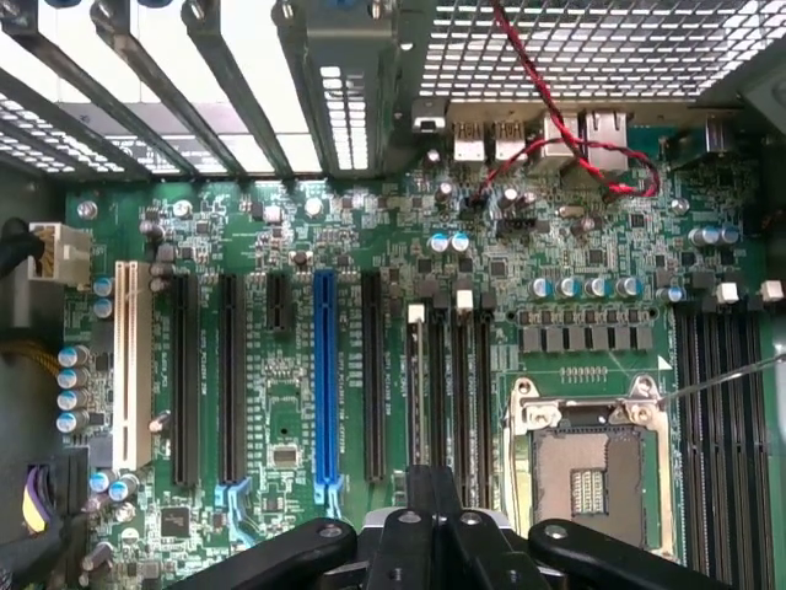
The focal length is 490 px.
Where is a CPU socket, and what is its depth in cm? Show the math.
Position in the image: (591, 473)
Edge pixels: (528, 469), (671, 464)
Size in pixels = √((671 - 528)² + (469 - 464)²) = 143 px
Actual size ≈ 6.6 cm
Distance from the camera = focal length × actual size / size in pixels = 490 × 6.6 / 143 = 22.6 cm
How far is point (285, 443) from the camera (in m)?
0.213
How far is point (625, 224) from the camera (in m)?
0.225
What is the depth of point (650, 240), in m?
0.225
